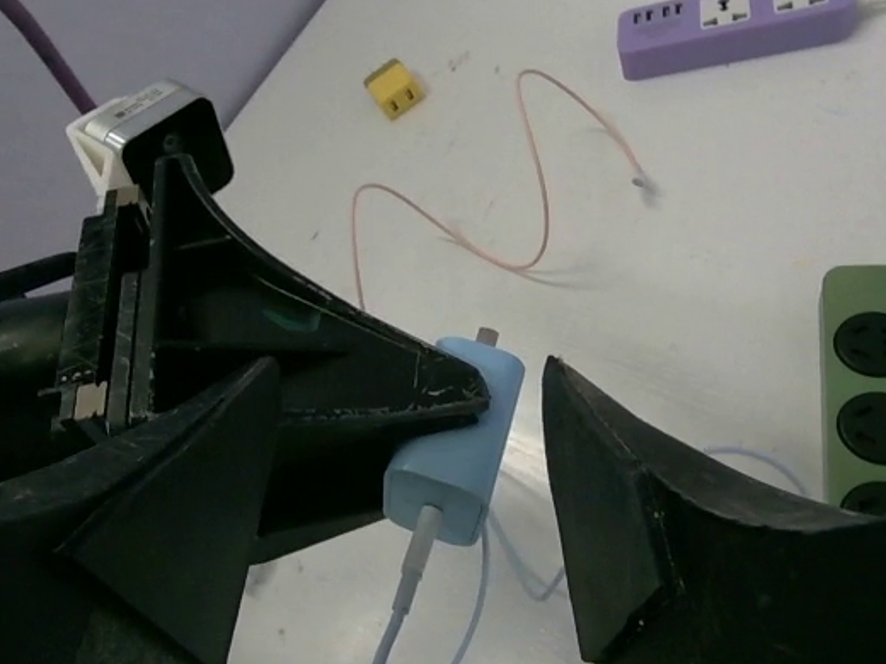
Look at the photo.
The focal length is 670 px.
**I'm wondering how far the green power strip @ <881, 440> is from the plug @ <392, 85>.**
approx. 476 mm

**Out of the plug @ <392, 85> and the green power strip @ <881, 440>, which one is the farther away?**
the plug

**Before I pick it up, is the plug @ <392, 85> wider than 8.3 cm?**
nope

